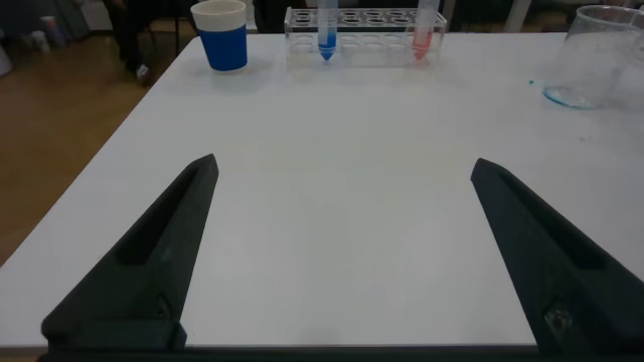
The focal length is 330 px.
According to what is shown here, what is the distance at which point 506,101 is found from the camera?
0.44 m

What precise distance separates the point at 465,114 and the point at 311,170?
0.734 feet

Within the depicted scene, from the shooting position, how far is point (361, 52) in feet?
1.66

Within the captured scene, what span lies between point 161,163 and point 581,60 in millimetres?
502

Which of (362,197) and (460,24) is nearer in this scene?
(362,197)

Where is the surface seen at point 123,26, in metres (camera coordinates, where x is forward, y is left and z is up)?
(1.882, 1.130, 0.897)

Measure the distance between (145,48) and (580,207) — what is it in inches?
114.10

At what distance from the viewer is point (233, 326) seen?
8.61 inches

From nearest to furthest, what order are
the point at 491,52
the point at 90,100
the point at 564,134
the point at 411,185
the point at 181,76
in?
the point at 411,185
the point at 564,134
the point at 181,76
the point at 491,52
the point at 90,100

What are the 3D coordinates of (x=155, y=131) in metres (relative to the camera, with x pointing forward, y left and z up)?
(0.390, 0.194, 0.059)

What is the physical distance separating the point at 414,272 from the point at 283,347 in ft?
0.36

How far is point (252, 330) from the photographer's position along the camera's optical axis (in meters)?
0.22

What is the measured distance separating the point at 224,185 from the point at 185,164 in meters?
0.06

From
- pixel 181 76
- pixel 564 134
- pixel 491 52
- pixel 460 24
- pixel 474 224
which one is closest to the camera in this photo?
pixel 474 224

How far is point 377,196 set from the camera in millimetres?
307

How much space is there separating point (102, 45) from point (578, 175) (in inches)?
123.52

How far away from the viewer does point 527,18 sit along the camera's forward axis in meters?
2.97

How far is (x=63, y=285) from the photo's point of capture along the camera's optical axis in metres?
0.24

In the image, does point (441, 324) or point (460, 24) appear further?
point (460, 24)

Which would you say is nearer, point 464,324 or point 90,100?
point 464,324

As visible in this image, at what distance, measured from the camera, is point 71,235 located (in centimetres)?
27.5

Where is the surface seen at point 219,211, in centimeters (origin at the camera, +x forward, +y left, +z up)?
(29.4, 8.7, -2.9)

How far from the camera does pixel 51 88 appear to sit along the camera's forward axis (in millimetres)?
2013
